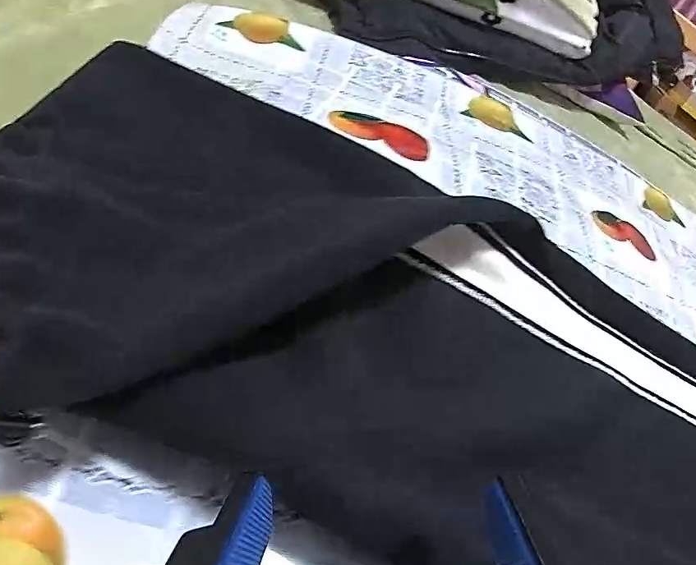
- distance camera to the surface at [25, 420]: 147mm
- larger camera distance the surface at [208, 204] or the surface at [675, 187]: the surface at [675, 187]
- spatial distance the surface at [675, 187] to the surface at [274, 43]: 610mm
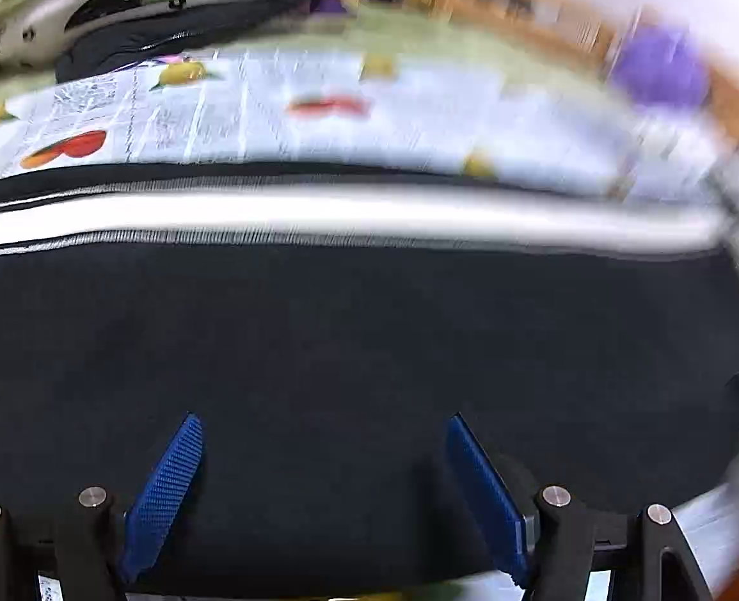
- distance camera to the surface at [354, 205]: 242mm
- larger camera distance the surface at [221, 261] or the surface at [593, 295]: the surface at [593, 295]
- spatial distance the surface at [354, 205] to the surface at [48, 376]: 196mm
